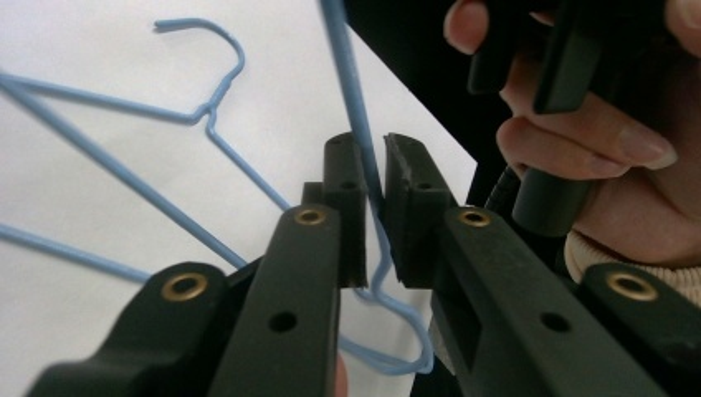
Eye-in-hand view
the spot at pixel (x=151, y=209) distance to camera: 181 millimeters.
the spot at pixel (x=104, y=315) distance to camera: 149 millimeters.
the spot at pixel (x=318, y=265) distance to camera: 63 millimeters.
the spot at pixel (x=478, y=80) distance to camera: 121 millimeters.
